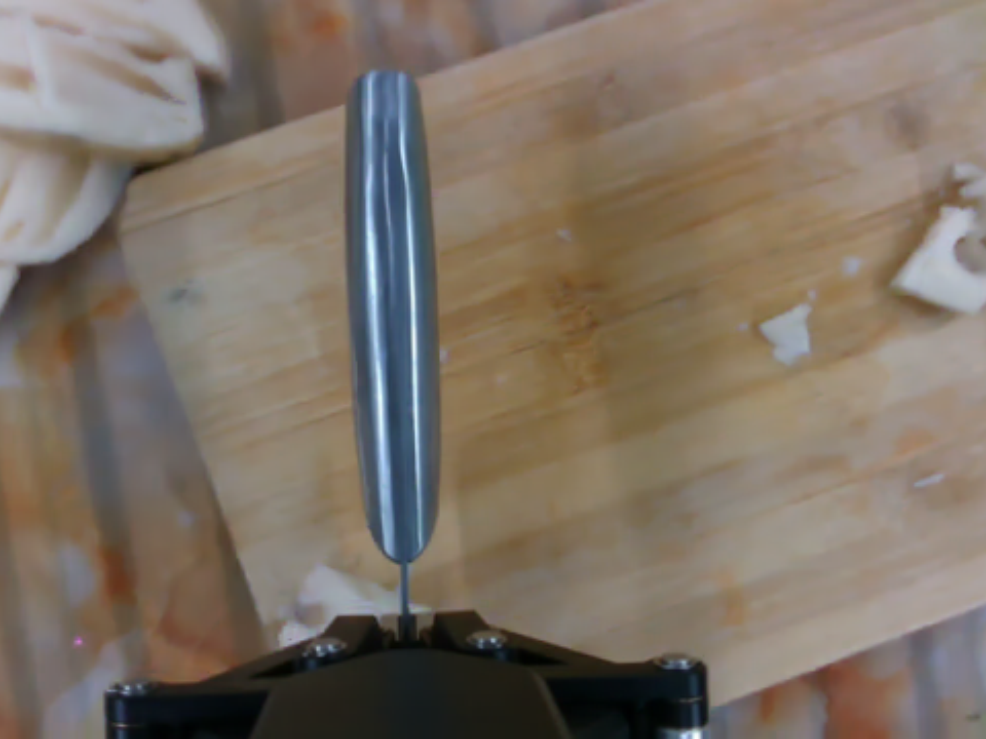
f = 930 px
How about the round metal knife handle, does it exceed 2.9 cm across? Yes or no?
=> No
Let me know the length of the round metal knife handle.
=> ~8.7 cm
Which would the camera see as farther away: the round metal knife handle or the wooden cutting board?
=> The wooden cutting board
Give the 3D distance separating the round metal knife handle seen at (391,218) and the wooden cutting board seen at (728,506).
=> ~21.0 cm
